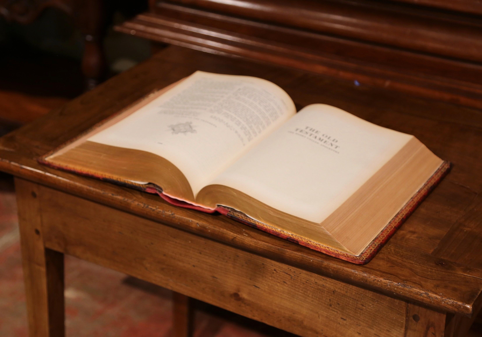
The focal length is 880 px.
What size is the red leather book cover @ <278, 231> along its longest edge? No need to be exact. 18 inches.
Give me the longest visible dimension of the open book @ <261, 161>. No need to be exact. 20 inches.
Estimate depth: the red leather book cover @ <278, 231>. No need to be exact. 41 inches.
